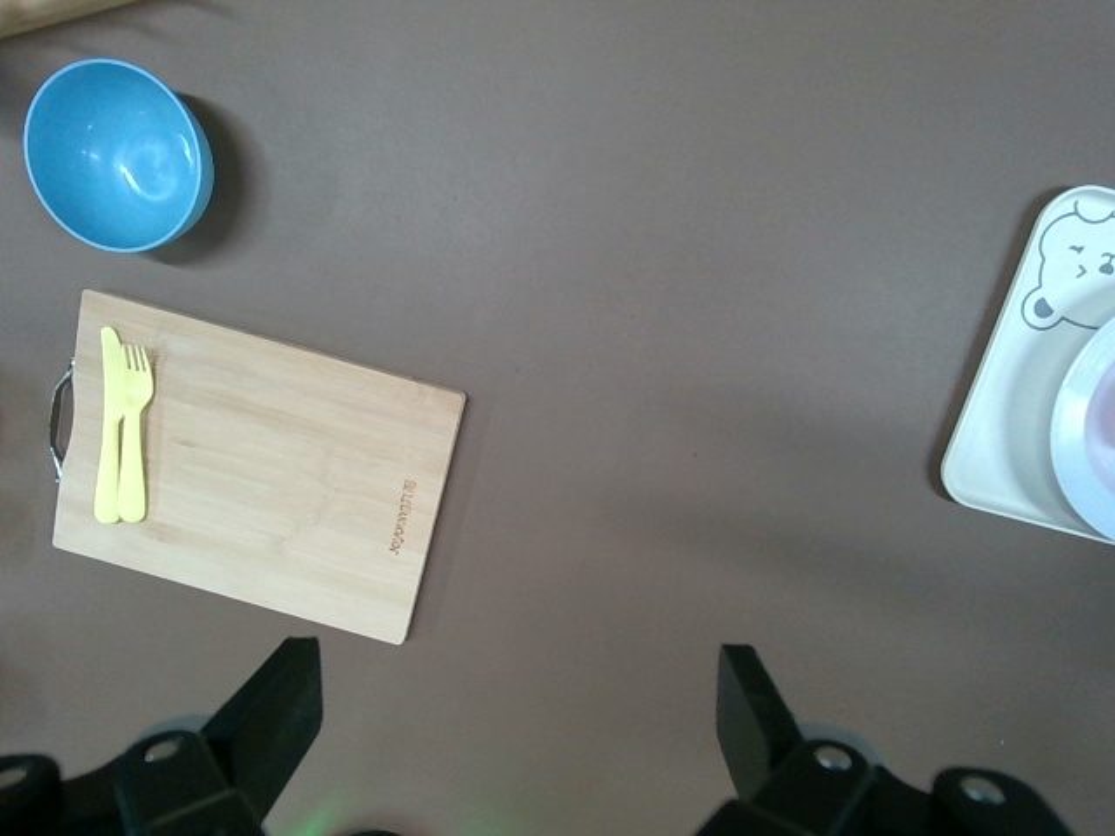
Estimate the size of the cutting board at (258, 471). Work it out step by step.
Real size ≈ 32.5 cm
Edge pixels: (73, 420), (434, 520)
Size in the image = √((434 − 73)² + (520 − 420)²) = 375 px
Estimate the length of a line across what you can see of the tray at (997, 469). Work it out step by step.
Real size ≈ 23.5 cm
Edge pixels: (1026, 522), (1031, 238)
Size in the image = √((1031 − 1026)² + (522 − 238)²) = 284 px
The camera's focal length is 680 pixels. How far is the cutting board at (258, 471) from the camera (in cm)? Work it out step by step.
Distance = focal length × real size ÷ size in the image = 680 × 32.5 ÷ 375 = 58.9 cm
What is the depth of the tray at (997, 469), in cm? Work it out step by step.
Distance = focal length × real size ÷ size in the image = 680 × 23.5 ÷ 284 = 56.3 cm
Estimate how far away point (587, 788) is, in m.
0.639
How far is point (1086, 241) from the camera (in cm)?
52.5
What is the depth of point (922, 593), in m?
0.590
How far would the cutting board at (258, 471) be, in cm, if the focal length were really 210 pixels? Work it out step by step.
Distance = focal length × real size ÷ size in the image = 210 × 32.5 ÷ 375 = 18.2 cm
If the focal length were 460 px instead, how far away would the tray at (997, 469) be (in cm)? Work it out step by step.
Distance = focal length × real size ÷ size in the image = 460 × 23.5 ÷ 284 = 38.1 cm
